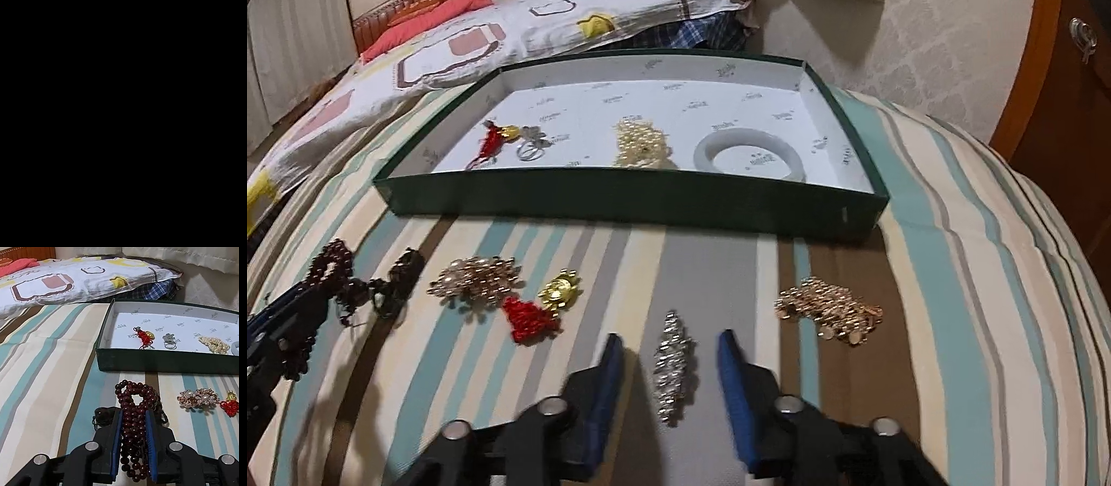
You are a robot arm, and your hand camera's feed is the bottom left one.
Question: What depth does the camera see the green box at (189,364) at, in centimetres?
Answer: 20.6 cm from the camera.

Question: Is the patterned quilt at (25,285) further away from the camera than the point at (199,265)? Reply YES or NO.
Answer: NO

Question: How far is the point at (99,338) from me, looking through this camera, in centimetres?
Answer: It's roughly 22.5 cm from the lens.

